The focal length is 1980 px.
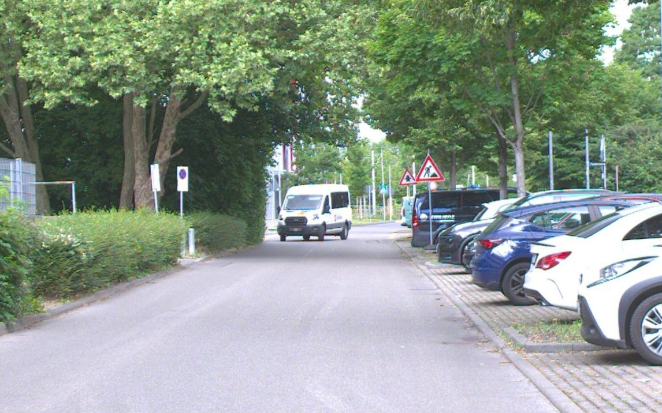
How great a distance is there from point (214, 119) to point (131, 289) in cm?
3203

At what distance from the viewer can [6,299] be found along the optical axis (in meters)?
23.3

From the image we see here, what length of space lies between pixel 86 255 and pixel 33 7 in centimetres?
2575

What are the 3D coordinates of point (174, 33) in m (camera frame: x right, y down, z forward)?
(-4.20, -4.61, 53.11)

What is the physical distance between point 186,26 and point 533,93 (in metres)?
11.7

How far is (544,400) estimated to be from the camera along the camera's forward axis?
1561cm

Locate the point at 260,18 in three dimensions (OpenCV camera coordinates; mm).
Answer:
(-1907, -5067, 53613)

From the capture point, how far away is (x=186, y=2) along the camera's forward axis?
181 ft

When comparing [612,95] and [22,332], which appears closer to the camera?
[22,332]

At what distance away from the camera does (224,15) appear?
53.4 meters

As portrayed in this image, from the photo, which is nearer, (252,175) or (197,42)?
(197,42)

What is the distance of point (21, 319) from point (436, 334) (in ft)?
16.4

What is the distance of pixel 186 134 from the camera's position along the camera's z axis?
60346 millimetres

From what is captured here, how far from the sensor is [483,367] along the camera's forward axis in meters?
18.7

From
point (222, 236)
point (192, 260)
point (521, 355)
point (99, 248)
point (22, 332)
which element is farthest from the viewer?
point (222, 236)

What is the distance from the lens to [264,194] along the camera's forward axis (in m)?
68.4

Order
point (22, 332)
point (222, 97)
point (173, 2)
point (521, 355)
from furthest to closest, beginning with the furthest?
point (222, 97)
point (173, 2)
point (22, 332)
point (521, 355)

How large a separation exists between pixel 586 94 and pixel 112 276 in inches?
898

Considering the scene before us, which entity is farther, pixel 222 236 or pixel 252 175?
pixel 252 175

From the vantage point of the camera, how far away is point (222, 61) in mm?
53427

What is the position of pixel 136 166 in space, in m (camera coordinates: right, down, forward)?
(-6.39, -1.30, 64.99)

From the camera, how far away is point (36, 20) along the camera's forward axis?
5586 centimetres

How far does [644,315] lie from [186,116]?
43633 millimetres
